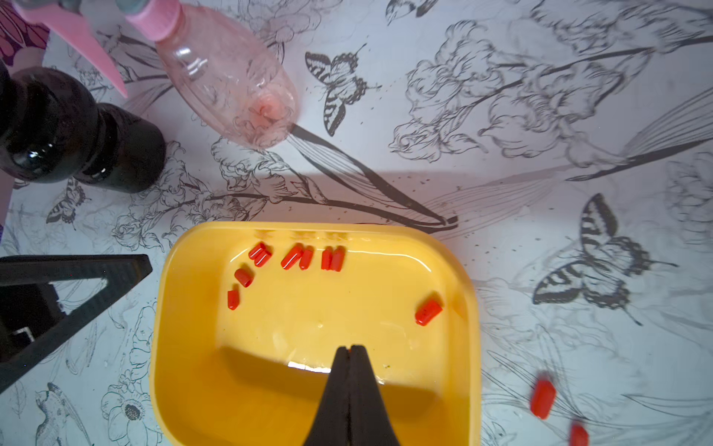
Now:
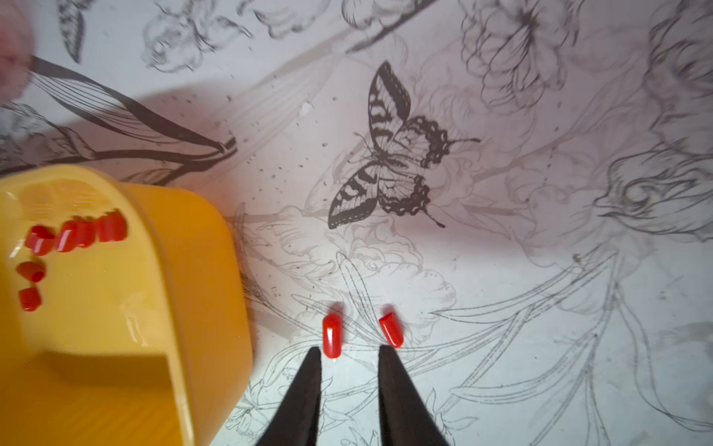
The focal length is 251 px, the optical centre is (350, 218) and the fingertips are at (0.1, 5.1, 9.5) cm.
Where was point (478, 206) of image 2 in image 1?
[674, 315]
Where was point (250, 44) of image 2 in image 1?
[484, 156]
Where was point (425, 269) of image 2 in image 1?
[621, 356]
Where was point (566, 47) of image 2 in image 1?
out of view
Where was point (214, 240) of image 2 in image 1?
[460, 290]
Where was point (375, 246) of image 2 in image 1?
[574, 327]
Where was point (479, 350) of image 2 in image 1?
[668, 438]
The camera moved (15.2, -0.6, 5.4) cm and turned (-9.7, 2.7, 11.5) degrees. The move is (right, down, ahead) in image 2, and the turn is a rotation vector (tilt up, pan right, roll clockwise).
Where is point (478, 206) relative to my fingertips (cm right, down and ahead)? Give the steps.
Match in image 1: (674, 315)
Lens distortion: small
Corrected for the turn = (674, 315) rotated by (9.7, -2.7, -11.5) degrees = (644, 206)
Parallax in x = 644 - 478 = 166 px
Pixels from centre = 644 - 350 = 294 px
Depth = (focal length × move right - pixels from centre × move ahead) / parallax = (251 × 15.2 - 294 × 5.4) / 166 = (3815.2 - 1587.6) / 166 = 2227.6 / 166 = 13.4 cm
Right of the camera = (x - centre x) × depth / focal length = (478 - 350) × 13.4 / 251 = 6.8 cm
Down from the camera = (y - centre y) × depth / focal length = (206 - 218) × 13.4 / 251 = -0.6 cm
Offset = (right, down, depth) - fingertips = (6.8, -0.6, 13.4) - (0.1, 5.1, 9.5) = (6.7, -5.7, 3.9) cm
Between the fingers? no
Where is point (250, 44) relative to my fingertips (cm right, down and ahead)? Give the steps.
Match in image 1: (484, 156)
Lens distortion: small
Corrected for the turn = (484, 156) rotated by (9.7, -2.7, -11.5) degrees = (458, 85)
Parallax in x = 458 - 250 = 208 px
Pixels from centre = 458 - 350 = 108 px
Depth = (focal length × move right - pixels from centre × move ahead) / parallax = (251 × 15.2 - 108 × 5.4) / 208 = (3815.2 - 583.2) / 208 = 3232 / 208 = 15.5 cm
Right of the camera ≈ -6.2 cm
Down from the camera ≈ -10.0 cm
Offset = (right, down, depth) - fingertips = (-6.2, -10.0, 15.5) - (0.1, 5.1, 9.5) = (-6.3, -15.1, 6.0) cm
Between the fingers? no
